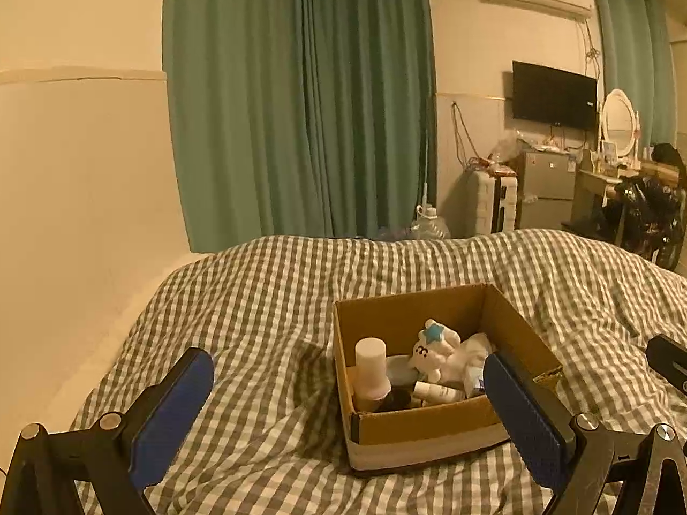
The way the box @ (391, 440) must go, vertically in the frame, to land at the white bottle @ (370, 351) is up.
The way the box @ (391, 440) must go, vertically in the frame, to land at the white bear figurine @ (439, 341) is up.
